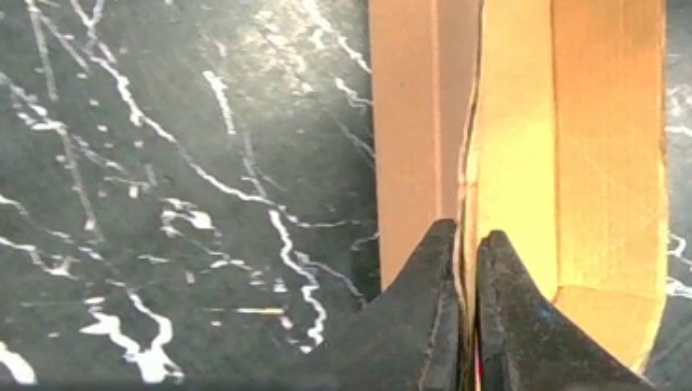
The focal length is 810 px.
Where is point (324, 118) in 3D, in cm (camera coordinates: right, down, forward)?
(-0.8, -3.2, 34.0)

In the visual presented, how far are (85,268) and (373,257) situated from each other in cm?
11.5

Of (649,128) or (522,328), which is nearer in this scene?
(522,328)

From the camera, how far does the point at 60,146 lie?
0.340 m

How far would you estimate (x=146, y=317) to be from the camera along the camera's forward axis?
35.0 cm

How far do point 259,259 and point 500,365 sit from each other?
0.270 meters

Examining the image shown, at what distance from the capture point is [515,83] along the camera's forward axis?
0.316 m

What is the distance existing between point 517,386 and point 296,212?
0.896 ft

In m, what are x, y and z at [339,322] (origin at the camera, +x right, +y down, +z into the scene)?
(-0.001, 0.053, 0.351)

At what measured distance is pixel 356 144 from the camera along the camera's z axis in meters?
0.342

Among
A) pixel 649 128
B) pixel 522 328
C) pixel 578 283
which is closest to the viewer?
pixel 522 328

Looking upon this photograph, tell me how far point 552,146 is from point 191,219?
0.150 m

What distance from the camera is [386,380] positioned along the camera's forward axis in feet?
0.261

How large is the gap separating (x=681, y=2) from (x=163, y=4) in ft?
0.720

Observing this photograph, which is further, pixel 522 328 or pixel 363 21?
pixel 363 21

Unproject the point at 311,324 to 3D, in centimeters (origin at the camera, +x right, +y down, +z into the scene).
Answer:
(-1.3, 5.4, 35.1)

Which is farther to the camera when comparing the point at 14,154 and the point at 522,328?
the point at 14,154

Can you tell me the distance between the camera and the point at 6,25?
0.334m

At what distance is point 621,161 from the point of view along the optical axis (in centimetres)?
29.8

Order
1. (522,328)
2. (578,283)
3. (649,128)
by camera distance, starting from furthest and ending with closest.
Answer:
1. (578,283)
2. (649,128)
3. (522,328)

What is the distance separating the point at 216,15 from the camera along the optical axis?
33.5cm

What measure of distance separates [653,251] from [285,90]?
16.1cm

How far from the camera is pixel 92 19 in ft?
1.097
